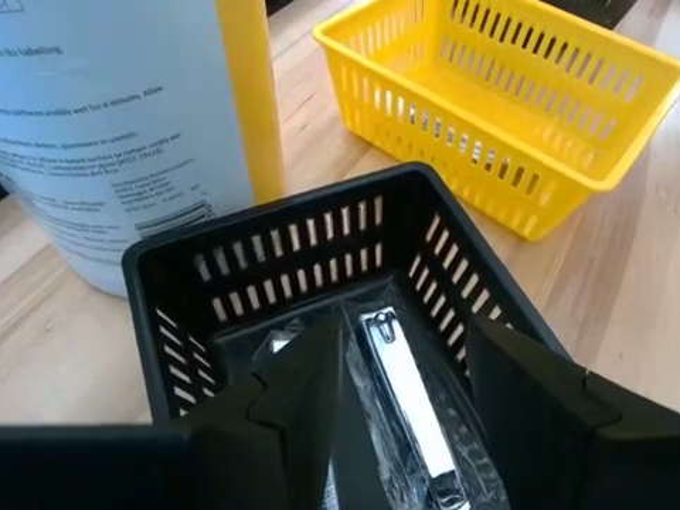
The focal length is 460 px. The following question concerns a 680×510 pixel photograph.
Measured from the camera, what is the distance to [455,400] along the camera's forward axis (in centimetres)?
17.2

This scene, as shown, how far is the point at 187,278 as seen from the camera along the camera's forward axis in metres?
0.163

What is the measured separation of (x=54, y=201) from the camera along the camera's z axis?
0.146 m

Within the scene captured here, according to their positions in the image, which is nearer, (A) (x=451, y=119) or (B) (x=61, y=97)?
(B) (x=61, y=97)

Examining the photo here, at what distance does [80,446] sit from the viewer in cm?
3.6

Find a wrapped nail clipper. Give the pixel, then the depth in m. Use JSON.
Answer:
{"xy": [407, 411], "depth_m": 0.162}

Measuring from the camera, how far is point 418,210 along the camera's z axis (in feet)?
0.578

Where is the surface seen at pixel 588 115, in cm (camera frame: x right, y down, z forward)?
(14.1, -7.9, 25.2)

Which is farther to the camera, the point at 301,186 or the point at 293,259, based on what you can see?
the point at 301,186

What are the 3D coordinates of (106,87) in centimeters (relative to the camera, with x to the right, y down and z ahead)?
(-5.8, -4.2, 11.7)

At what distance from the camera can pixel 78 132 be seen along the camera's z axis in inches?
4.86

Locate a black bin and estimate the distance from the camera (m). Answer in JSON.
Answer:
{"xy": [332, 276], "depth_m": 0.199}

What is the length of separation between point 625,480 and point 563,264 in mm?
181

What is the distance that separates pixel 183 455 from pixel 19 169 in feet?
0.441

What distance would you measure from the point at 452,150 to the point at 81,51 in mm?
153

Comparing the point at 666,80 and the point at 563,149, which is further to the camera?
the point at 563,149

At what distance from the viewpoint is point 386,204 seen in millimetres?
176

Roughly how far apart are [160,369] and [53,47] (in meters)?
0.083

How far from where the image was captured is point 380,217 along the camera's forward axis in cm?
18.1
